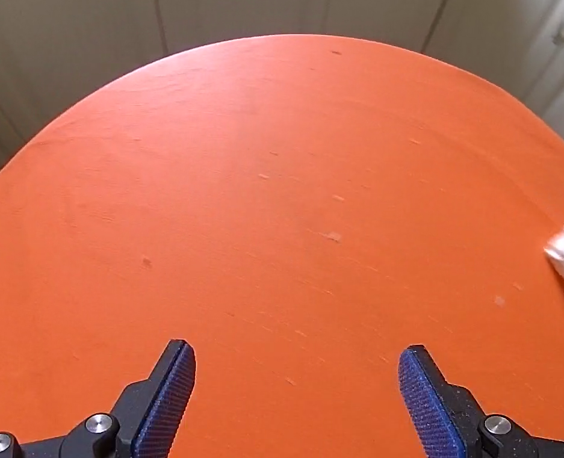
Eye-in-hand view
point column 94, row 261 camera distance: 9.4 inches
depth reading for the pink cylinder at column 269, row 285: not visible
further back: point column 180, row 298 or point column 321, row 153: point column 321, row 153
